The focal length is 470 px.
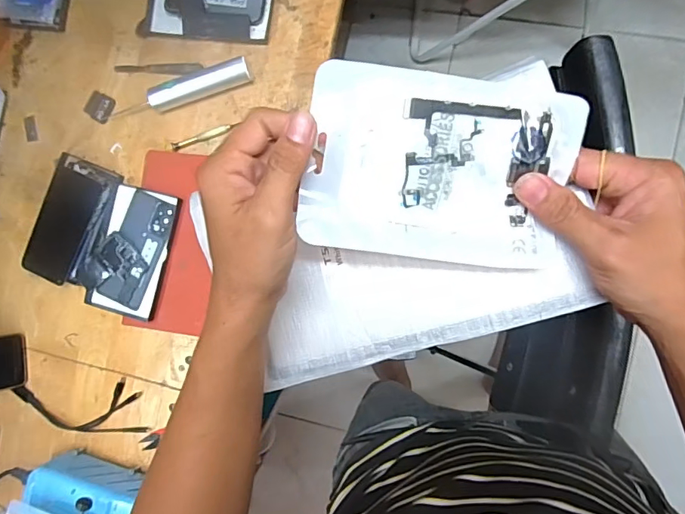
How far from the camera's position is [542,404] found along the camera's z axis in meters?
0.526

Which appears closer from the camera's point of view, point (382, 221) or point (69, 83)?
point (382, 221)

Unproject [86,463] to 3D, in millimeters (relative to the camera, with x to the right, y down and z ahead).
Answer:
(-345, 279, 615)

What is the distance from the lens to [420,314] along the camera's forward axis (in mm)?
331

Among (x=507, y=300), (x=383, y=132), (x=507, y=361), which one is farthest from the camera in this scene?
(x=507, y=361)

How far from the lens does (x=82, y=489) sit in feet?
1.864

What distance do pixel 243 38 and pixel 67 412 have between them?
0.579 m

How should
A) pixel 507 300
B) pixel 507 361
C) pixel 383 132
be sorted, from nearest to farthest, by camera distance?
pixel 383 132
pixel 507 300
pixel 507 361

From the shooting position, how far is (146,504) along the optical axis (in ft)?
0.987

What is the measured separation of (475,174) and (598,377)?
29.3 centimetres

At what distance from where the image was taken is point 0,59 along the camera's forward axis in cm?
66.6

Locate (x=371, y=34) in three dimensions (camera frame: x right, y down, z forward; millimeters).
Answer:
(79, -621, 1339)

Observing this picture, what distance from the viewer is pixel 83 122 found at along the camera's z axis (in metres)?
0.660

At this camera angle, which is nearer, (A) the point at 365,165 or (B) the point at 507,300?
(A) the point at 365,165

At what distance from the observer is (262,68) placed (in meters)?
0.646

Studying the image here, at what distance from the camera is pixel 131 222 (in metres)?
0.645

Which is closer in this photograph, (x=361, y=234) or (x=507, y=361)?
(x=361, y=234)

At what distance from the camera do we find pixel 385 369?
126.6 centimetres

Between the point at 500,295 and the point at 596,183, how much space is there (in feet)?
0.286

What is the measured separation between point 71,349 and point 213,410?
488 millimetres

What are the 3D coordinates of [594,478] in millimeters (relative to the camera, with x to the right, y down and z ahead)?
(175, 155, 339)

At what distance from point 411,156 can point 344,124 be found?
0.044m

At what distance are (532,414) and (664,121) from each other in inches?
43.16
